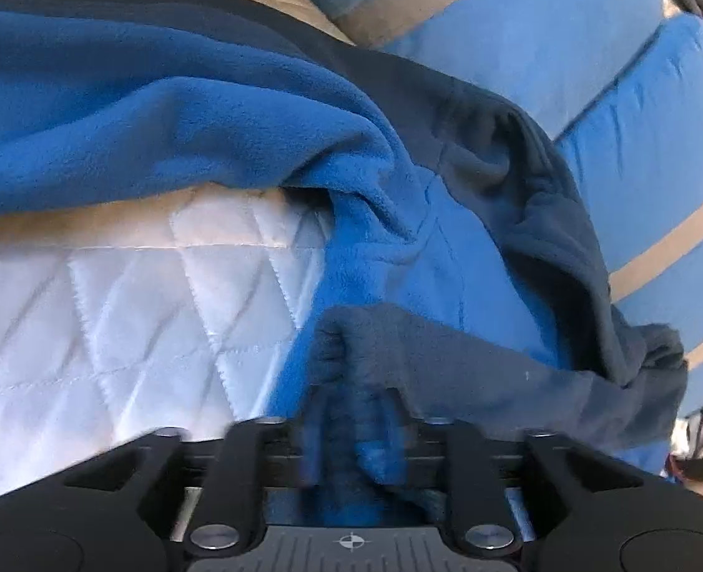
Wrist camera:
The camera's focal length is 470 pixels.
Say the depth of the spot at pixel [198, 437].
14.1 centimeters

Tell me: the spot at pixel [286, 399] or the spot at pixel [438, 102], which is nearer the camera?
The spot at pixel [286, 399]

what is distance of the spot at pixel [462, 192] to the camera
32.5 centimeters

Need depth of the spot at pixel [27, 195] from the camera.
11.4 centimeters

Estimate the true distance between the spot at pixel [198, 437] and the spot at pixel [27, 195].
9.5 centimeters

From this vantage point, how far off is the spot at pixel [636, 52]?
37.4 centimeters

